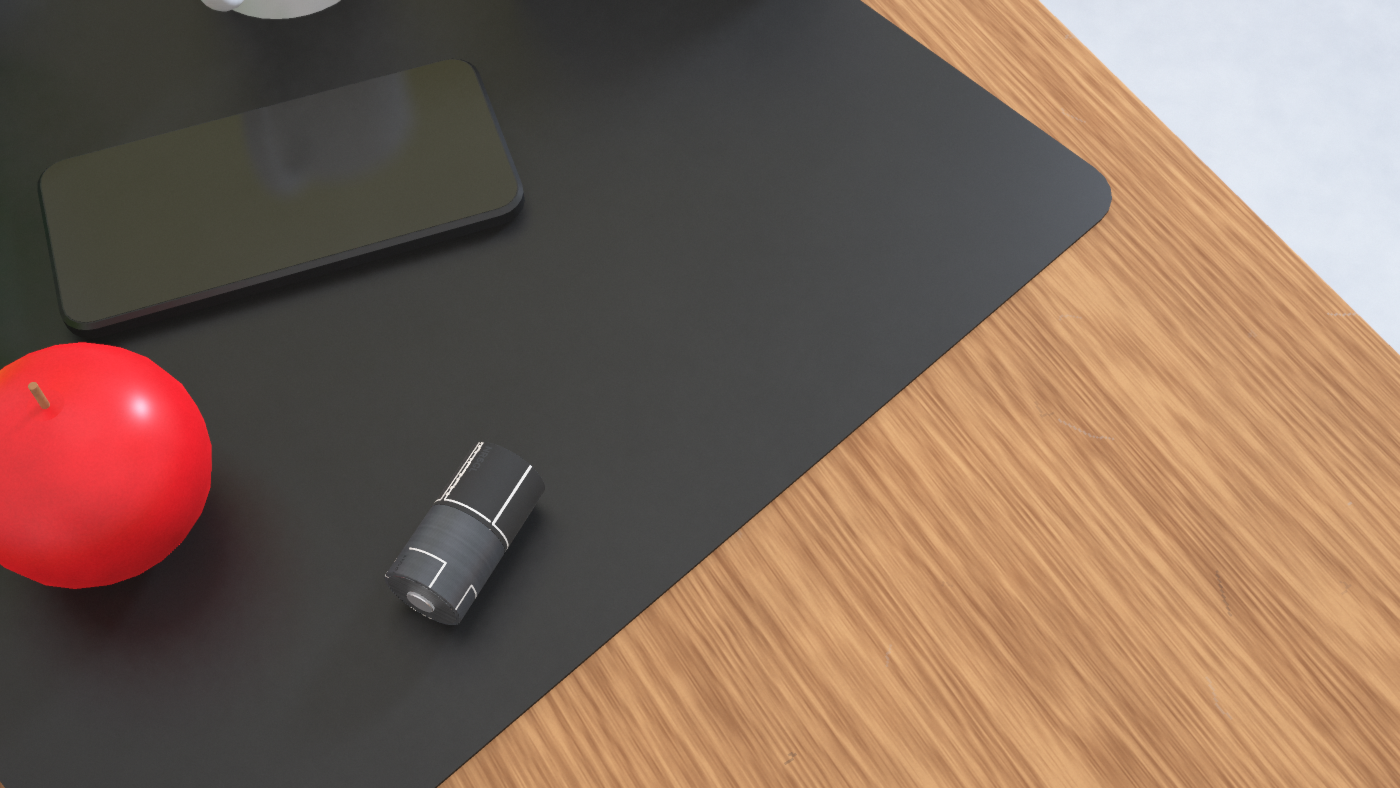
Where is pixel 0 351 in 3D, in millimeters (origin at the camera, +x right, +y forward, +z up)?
(-233, 550, 14)

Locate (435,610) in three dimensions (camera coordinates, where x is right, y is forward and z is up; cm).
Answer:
(-7.8, 48.7, -6.4)

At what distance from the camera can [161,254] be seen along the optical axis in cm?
56.0

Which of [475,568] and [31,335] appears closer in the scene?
[475,568]

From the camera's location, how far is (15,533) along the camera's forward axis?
0.457 meters

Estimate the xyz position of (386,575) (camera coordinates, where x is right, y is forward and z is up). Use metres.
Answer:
(-0.092, 0.484, -0.053)

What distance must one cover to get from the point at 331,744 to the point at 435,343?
0.140 meters

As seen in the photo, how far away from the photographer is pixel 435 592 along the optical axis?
47.5 centimetres

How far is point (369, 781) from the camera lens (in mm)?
470

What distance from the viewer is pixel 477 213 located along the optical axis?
56.9 centimetres

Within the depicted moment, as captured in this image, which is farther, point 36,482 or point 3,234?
point 3,234

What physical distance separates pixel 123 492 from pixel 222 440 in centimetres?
7.3

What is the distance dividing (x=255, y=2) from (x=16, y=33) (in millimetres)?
92

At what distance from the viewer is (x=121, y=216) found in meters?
0.569

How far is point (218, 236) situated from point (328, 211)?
0.038m

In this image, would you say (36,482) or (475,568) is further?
(475,568)

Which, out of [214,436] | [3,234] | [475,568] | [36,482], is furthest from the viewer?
[3,234]

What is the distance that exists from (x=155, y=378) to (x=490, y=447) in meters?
0.099

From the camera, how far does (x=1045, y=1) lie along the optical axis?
1.926 m

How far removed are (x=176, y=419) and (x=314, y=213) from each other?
0.118 metres

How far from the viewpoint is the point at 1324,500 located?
0.517 metres

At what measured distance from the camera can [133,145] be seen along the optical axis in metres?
0.586

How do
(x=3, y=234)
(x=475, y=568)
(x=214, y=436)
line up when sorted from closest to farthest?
(x=475, y=568) < (x=214, y=436) < (x=3, y=234)
